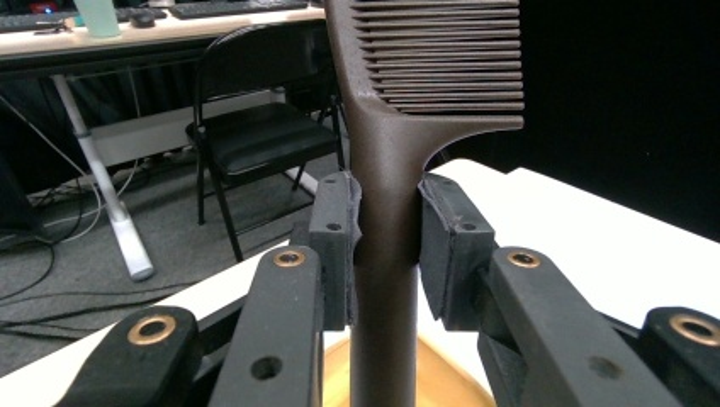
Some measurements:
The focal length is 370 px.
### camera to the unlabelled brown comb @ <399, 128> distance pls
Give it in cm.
10.0 centimeters.

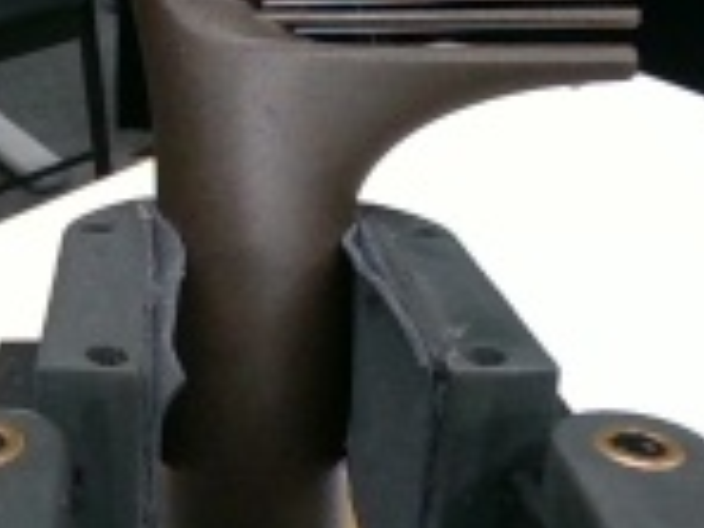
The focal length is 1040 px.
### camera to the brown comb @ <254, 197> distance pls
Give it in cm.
10.0 centimeters.

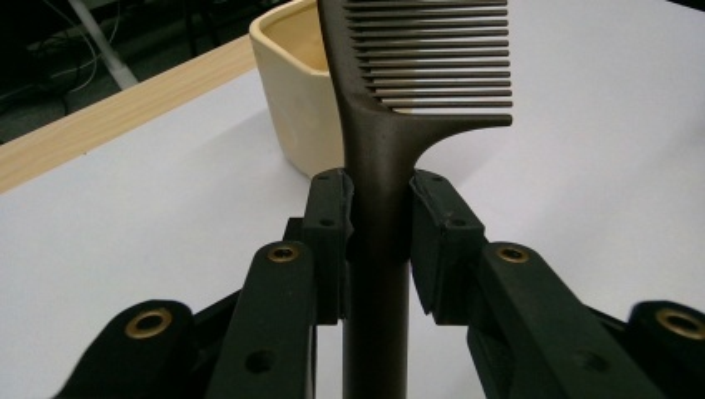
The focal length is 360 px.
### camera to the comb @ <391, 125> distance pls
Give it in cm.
9.8 centimeters.

